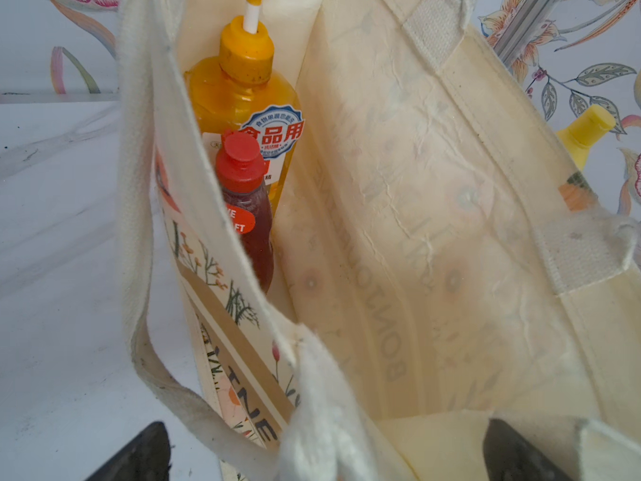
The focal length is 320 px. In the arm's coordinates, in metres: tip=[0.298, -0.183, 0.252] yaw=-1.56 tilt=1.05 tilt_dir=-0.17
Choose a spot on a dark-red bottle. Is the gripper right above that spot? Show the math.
Dark-red bottle: at (239, 161)
Spot straight below the gripper: (250, 459)
Error right in the image ≈ -0.042 m
Error up in the image ≈ 0.130 m
Image right, in the arm's axes = (cos(yaw), sin(yaw)) = (cos(-1.56), sin(-1.56)) = (0.011, -1.000)
Image up, in the arm's axes = (-sin(yaw), cos(yaw)) = (1.000, 0.011)
Move = error right * image right + error up * image up = -0.042 * (0.011, -1.000) + 0.130 * (1.000, 0.011) = (0.130, 0.043) m
Goal = tip + move = (0.298, -0.183) + (0.130, 0.043) = (0.428, -0.140) m
Length of the move = sqrt(0.130^2 + 0.043^2) = 0.137 m
Lined up (within 0.02 m)? 0.137 >= 0.02, so no
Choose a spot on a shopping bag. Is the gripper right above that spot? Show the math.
Shopping bag: at (403, 354)
Spot straight below the gripper: (250, 459)
Error right in the image ≈ 0.092 m
Error up in the image ≈ 0.060 m
Image right, in the arm's axes = (cos(yaw), sin(yaw)) = (cos(-1.56), sin(-1.56)) = (0.011, -1.000)
Image up, in the arm's axes = (-sin(yaw), cos(yaw)) = (1.000, 0.011)
Move = error right * image right + error up * image up = 0.092 * (0.011, -1.000) + 0.060 * (1.000, 0.011) = (0.061, -0.091) m
Goal = tip + move = (0.298, -0.183) + (0.061, -0.091) = (0.359, -0.274) m
Length of the move = sqrt(0.061^2 + (-0.091)^2) = 0.110 m
Lined up (within 0.02 m)? 0.110 >= 0.02, so no
